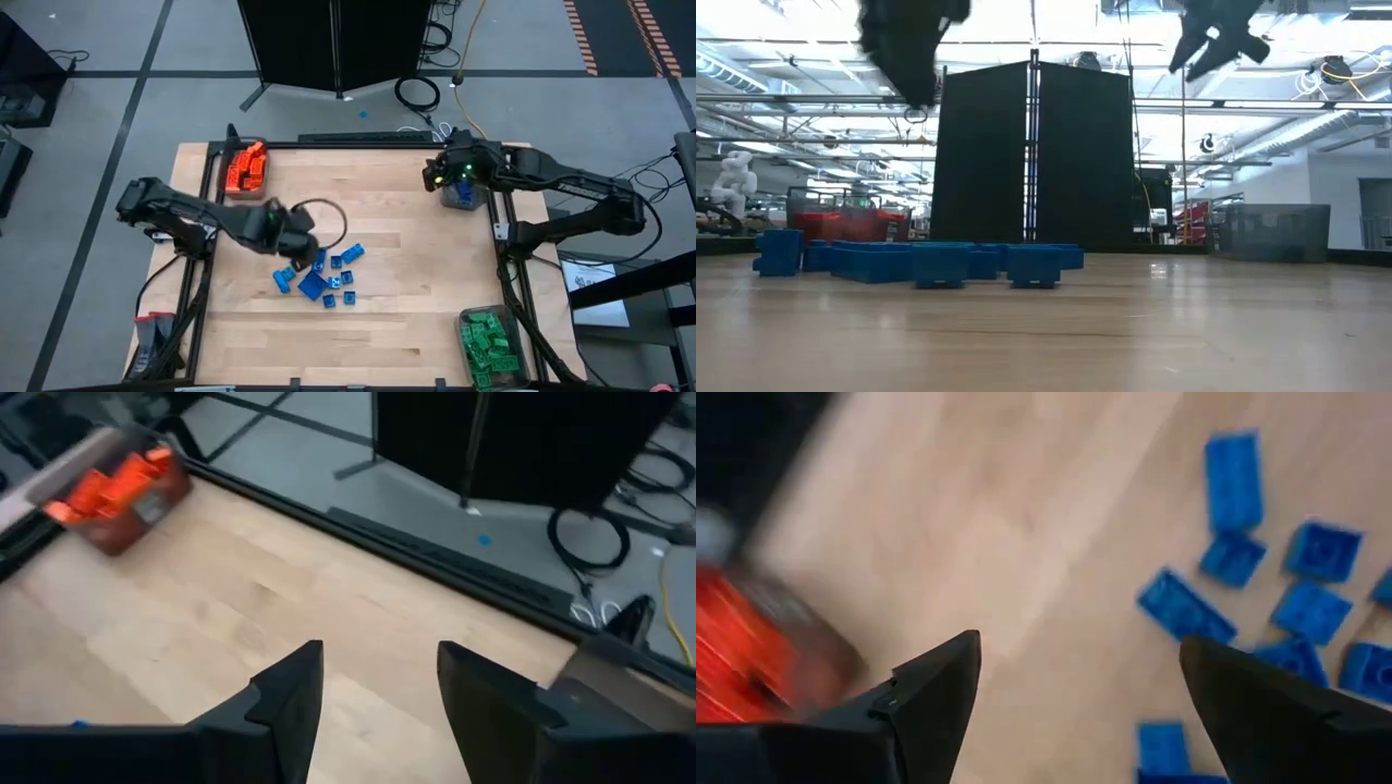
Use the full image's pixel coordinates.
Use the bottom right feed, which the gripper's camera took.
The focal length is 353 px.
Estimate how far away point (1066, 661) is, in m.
0.28
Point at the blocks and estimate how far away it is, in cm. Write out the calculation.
Position in the image: (1305, 610)
Opposite edges: (1298, 634), (1325, 588)
Size in the image = sqrt((1325 - 1298)^2 + (634 - 588)^2) = 53 px
Actual size: about 3.5 cm
Distance = focal length * actual size / size in the image = 353 * 3.5 / 53 = 23.3 cm
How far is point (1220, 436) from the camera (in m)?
0.27
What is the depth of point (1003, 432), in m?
0.31
